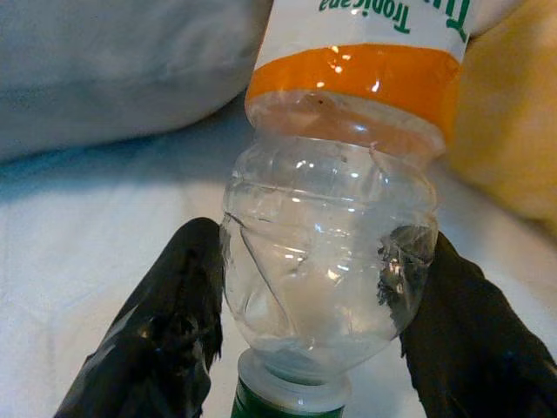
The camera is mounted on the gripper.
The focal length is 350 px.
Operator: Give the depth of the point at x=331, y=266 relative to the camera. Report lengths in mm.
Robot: roughly 74 millimetres
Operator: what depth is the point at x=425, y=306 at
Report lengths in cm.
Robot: roughly 7.5 centimetres
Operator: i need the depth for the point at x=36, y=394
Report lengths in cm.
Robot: roughly 15.7 centimetres
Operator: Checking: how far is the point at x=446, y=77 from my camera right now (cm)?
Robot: roughly 7.0 centimetres
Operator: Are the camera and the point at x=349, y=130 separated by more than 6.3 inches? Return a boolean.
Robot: false
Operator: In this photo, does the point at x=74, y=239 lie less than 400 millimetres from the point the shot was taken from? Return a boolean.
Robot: true
